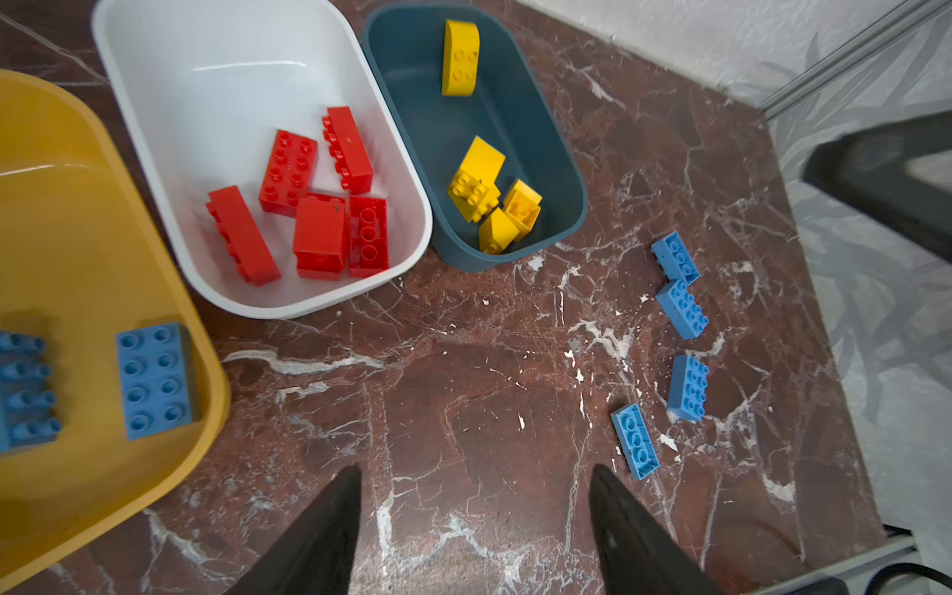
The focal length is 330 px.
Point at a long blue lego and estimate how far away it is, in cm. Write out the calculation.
Position in the image: (669, 249)
Edges: (663, 238), (689, 284)
Apparent span = sqrt((689 - 663)**2 + (284 - 238)**2) = 53 px
Real span ~ 6.7 cm
Distance = focal length * real span / apparent span = 330 * 6.7 / 53 = 41.7 cm
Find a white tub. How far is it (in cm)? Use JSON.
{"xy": [223, 71], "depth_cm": 29.1}
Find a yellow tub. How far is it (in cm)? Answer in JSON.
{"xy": [90, 281], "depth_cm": 22.6}
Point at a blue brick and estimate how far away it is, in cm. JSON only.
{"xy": [626, 418], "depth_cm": 35.1}
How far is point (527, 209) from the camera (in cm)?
34.1
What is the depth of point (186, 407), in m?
0.214
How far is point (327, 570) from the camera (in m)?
0.077
